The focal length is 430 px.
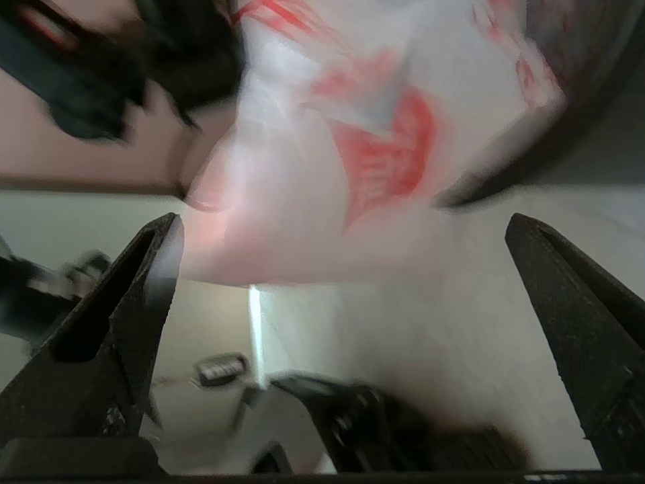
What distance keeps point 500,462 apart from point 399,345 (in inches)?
9.21

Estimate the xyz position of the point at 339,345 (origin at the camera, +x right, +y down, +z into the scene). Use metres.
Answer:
(0.033, 0.201, 0.840)

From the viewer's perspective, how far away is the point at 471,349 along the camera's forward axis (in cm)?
57.3

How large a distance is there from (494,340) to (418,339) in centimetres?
13.4

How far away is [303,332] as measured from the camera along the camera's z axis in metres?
0.964

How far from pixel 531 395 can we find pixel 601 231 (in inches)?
7.92

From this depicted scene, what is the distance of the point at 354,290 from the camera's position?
0.795 metres

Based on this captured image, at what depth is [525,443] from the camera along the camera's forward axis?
0.505 m

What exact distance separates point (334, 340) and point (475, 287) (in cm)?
36.5

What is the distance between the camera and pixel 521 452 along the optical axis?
0.510 metres

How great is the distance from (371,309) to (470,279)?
222 mm

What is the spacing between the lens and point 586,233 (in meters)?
0.450

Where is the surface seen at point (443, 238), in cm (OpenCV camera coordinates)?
(16.7, -0.5, 60.3)

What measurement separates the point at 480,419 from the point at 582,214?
0.938 feet

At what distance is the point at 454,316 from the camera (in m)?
0.596

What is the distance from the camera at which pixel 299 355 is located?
3.198 ft

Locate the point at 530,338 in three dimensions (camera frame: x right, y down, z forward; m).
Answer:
(0.239, 0.111, 0.501)

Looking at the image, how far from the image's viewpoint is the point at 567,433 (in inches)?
18.29
